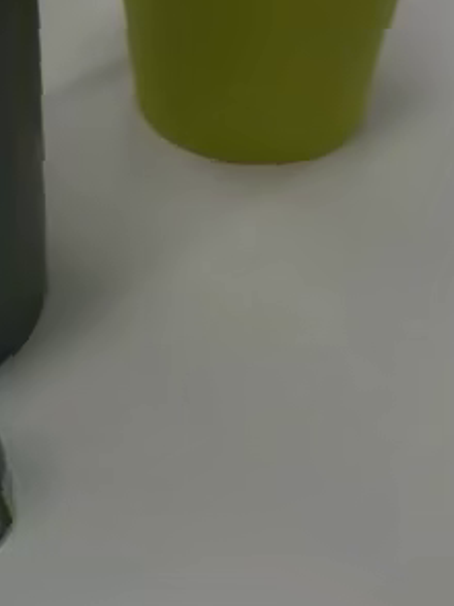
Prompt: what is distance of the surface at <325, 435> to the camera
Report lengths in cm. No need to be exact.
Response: approx. 39 cm

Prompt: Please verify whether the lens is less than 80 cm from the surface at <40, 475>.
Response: yes

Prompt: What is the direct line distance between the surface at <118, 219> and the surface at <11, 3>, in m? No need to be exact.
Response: approx. 0.20 m

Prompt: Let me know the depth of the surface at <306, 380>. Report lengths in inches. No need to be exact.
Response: approx. 16 in

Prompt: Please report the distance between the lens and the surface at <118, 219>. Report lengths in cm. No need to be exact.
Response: approx. 49 cm

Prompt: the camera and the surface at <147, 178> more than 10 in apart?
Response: yes

